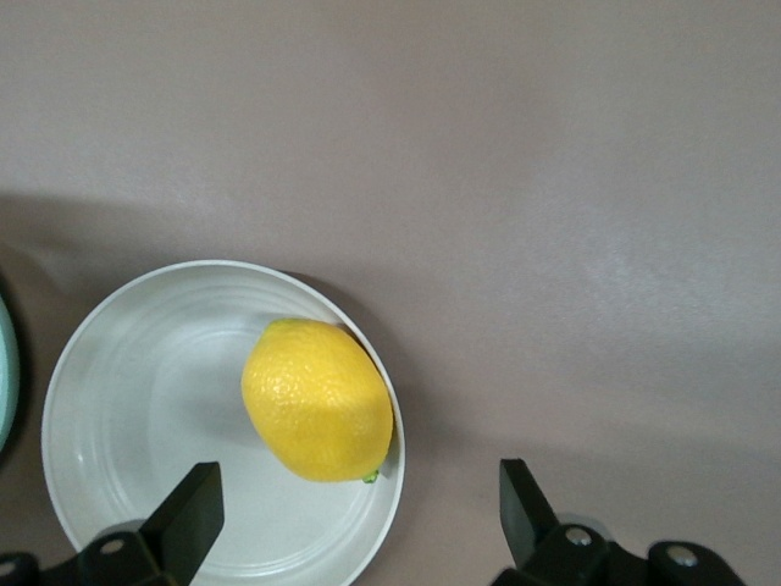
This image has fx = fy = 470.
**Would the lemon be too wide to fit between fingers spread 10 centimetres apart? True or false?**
false

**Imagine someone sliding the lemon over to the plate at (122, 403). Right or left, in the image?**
left

